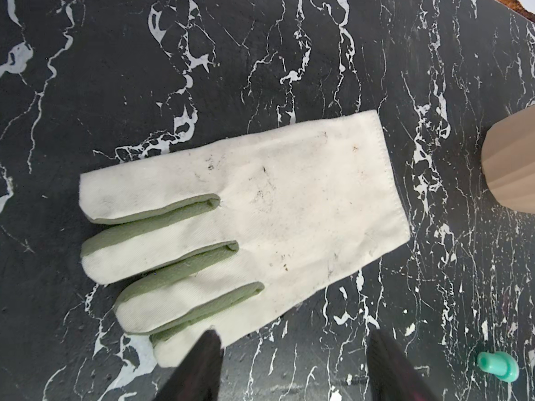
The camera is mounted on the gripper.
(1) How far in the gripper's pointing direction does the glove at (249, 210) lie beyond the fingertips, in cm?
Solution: 13.5
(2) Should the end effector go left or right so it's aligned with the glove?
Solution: left
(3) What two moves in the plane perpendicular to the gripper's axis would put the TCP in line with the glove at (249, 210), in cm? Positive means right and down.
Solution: [-3.7, 4.1]
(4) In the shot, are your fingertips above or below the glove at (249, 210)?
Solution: below
